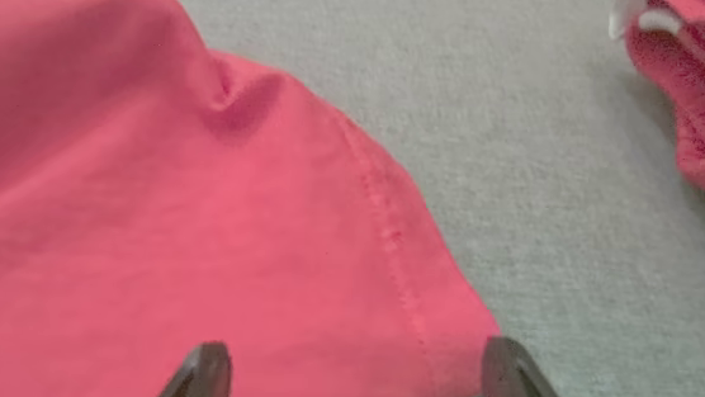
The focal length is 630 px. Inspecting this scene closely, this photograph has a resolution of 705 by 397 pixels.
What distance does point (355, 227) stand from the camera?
0.15 metres

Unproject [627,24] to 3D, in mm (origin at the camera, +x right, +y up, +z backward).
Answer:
(89, 56, -216)

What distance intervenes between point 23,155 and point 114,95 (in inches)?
1.04

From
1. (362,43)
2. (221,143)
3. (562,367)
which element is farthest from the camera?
(362,43)

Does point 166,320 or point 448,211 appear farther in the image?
point 448,211

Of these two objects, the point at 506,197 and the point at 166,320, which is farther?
the point at 506,197

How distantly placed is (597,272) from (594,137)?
0.190ft

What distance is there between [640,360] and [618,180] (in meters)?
0.06

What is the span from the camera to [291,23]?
0.24 metres

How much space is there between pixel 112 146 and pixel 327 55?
9.4cm

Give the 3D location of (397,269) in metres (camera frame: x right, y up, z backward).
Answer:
(0.010, -0.016, -0.140)

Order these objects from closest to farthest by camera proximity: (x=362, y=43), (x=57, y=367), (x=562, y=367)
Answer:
1. (x=57, y=367)
2. (x=562, y=367)
3. (x=362, y=43)

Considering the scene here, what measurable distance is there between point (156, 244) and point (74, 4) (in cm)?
6.2

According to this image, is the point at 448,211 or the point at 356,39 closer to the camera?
the point at 448,211

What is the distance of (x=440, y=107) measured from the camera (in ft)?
0.69

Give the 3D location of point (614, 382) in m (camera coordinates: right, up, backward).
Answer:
(0.061, -0.042, -0.140)

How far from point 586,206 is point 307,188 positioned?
3.27 inches

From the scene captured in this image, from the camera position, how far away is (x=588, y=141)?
0.20 metres

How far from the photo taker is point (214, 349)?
100mm

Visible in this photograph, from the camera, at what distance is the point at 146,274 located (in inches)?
5.39

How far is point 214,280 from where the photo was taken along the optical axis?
0.14 m

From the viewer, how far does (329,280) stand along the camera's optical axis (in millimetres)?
137

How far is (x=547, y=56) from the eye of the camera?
241mm
